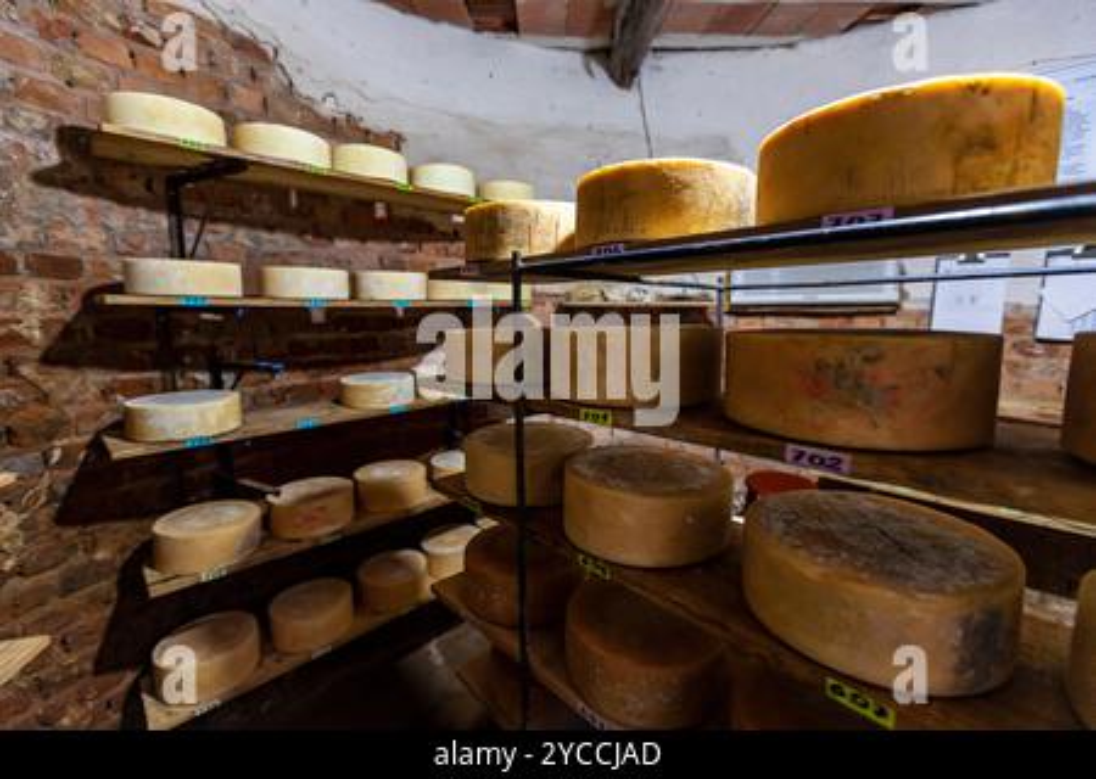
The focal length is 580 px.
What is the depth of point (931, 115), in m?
0.554
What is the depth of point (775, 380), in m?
0.722
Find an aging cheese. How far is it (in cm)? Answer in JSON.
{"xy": [914, 147], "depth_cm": 56.3}
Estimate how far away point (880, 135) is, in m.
0.574
